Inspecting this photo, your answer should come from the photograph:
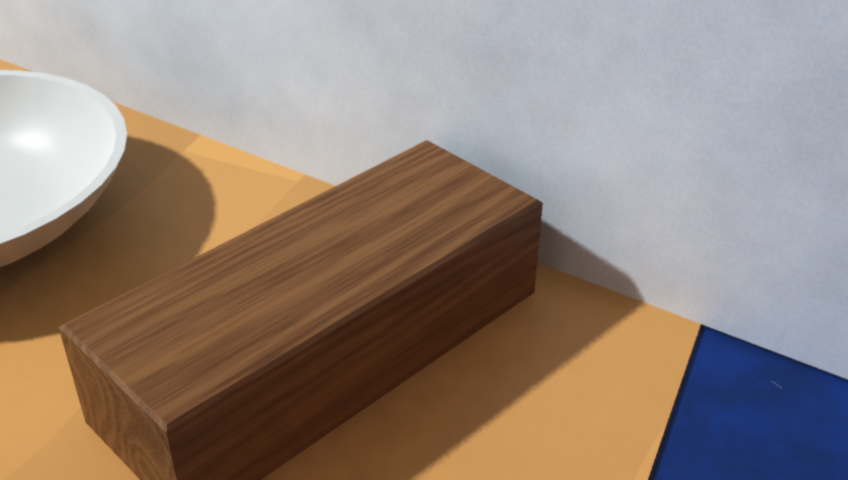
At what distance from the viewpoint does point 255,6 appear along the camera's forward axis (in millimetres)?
278

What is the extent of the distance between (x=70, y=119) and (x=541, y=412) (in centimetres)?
16.7

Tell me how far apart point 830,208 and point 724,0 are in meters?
0.050

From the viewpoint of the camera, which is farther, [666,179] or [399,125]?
[399,125]

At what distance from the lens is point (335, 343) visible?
0.207 m

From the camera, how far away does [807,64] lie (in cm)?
20.2

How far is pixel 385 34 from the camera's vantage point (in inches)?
10.15

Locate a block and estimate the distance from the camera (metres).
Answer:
(303, 318), 0.206 metres

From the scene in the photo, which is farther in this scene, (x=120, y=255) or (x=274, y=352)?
(x=120, y=255)

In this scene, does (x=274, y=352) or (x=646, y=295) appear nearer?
(x=274, y=352)

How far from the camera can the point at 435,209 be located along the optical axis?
9.33 inches

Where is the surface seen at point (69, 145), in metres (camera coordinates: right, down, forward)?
(-0.104, -0.028, 0.297)

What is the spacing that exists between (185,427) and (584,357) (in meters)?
0.099

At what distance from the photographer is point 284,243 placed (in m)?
0.226

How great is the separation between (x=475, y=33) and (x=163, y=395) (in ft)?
0.370

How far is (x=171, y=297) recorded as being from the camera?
0.211 metres

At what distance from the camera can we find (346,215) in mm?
235

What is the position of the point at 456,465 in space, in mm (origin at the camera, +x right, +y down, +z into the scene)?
(7, 48, 214)
